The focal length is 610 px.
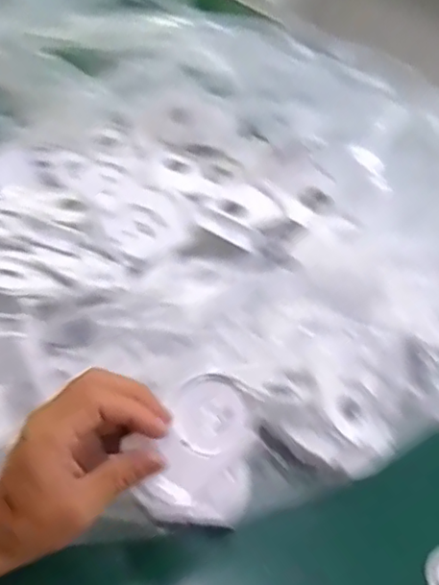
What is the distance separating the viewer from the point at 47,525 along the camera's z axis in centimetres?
33.4

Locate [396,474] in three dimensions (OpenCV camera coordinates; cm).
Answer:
(13.5, 14.0, 45.9)

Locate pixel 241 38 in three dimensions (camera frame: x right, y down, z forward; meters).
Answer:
(0.019, -0.228, 0.614)

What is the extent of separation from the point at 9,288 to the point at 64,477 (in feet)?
0.672

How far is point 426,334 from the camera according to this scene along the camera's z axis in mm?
478

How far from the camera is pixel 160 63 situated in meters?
0.649

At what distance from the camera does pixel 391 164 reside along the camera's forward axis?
1.815 ft

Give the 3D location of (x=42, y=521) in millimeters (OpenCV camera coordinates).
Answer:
(-102, 132, 333)

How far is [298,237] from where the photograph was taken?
1.858 feet

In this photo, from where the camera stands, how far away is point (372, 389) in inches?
18.30

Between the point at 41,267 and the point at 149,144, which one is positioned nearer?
the point at 41,267

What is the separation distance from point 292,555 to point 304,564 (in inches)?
0.42

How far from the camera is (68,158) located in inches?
25.94

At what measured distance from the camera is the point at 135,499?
0.424m

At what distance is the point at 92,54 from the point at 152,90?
0.360ft

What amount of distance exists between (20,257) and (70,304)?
0.088 m

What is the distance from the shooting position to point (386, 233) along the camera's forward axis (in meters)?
0.501

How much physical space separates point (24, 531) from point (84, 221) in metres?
0.316

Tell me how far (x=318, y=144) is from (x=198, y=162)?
0.159 meters
